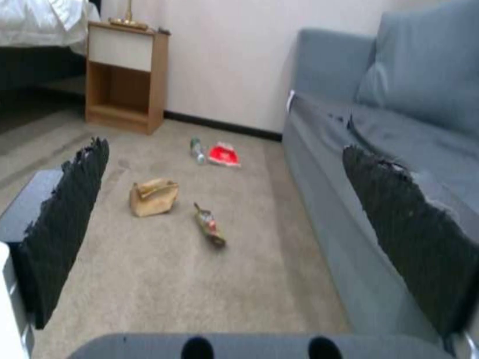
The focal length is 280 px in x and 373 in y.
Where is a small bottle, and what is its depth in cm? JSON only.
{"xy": [196, 150], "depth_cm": 142.5}
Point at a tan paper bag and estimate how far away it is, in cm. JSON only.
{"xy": [155, 196], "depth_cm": 96.6}
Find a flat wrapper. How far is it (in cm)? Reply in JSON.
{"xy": [209, 224], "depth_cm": 92.7}
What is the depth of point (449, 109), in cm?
111.9
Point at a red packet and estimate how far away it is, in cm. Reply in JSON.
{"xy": [224, 154], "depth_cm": 143.0}
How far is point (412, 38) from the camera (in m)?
1.31
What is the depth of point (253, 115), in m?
1.93
